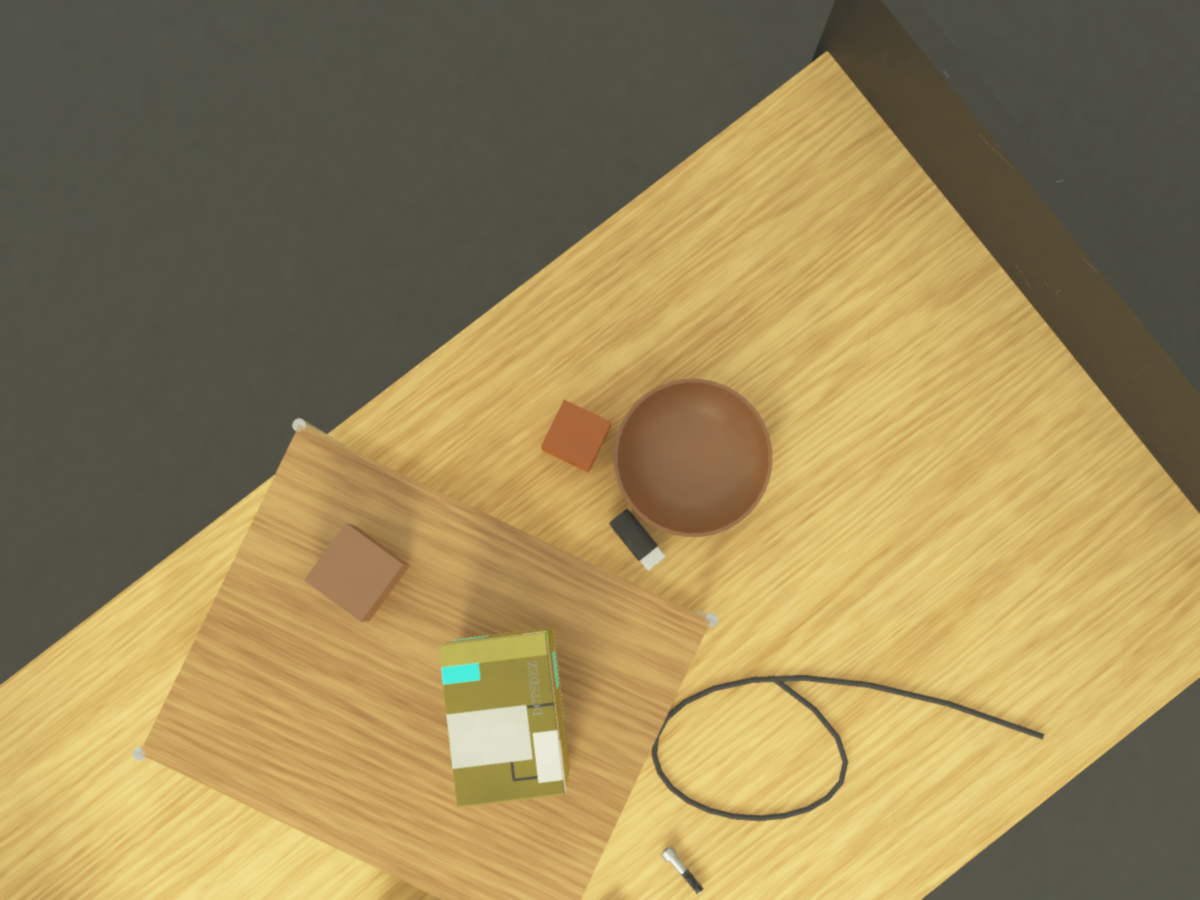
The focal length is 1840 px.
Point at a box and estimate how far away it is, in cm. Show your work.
Position in the image: (505, 717)
Opposite edges: (495, 634), (515, 800)
Size in the image = sqrt((515 - 495)^2 + (800 - 634)^2) = 167 px
Actual size: about 9.7 cm
Depth = focal length * actual size / size in the image = 1840 * 9.7 / 167 = 106.9 cm
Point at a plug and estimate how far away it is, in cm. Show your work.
Position in the image: (636, 539)
Opposite edges: (617, 515), (656, 563)
Size in the image = sqrt((656 - 617)^2 + (563 - 515)^2) = 62 px
Actual size: about 4.8 cm
Depth = focal length * actual size / size in the image = 1840 * 4.8 / 62 = 142.5 cm
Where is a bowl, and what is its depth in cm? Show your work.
Position in the image: (693, 457)
Opposite edges: (614, 458), (772, 458)
Size in the image = 772 - 614 = 158 px
Actual size: about 12.2 cm
Depth = focal length * actual size / size in the image = 1840 * 12.2 / 158 = 142.1 cm
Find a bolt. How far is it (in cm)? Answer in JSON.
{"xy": [681, 868], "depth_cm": 140.6}
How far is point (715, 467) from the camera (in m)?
1.44
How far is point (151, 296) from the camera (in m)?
2.12
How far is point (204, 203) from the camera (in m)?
2.12
